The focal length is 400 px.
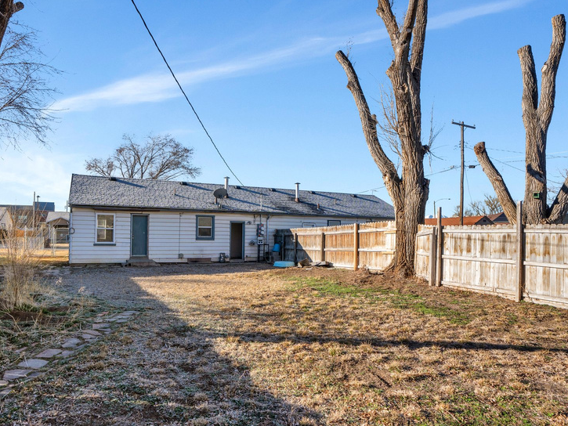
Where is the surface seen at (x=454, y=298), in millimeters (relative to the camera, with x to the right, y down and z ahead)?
(3142, 1609, 7838)

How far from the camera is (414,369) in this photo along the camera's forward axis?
3.92m

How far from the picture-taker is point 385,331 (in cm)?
540

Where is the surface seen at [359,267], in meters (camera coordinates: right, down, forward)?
(2.29, 1.69, 12.74)

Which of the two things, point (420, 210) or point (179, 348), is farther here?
point (420, 210)

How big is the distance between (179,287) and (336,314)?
4646 millimetres

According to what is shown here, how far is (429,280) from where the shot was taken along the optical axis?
30.9ft

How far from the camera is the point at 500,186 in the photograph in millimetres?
10171

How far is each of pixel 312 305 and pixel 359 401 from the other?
13.6 ft

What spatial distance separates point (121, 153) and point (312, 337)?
31336 mm

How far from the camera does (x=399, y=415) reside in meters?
2.90

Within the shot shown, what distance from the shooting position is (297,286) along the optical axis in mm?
9747

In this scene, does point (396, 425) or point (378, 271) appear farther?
point (378, 271)

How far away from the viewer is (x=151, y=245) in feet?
54.9

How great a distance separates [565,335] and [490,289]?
2.90 m

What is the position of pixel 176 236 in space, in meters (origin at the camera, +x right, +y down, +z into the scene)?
(-4.72, 1.01, 17.23)

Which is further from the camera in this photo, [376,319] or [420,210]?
[420,210]

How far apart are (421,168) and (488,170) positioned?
160 cm

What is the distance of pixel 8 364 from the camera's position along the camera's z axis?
3627mm

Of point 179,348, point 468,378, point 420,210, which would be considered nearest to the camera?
point 468,378

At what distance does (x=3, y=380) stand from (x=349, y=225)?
11.3 metres

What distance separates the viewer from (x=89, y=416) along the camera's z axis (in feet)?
8.74

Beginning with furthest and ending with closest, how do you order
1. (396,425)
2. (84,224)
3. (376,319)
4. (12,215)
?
(84,224) → (12,215) → (376,319) → (396,425)
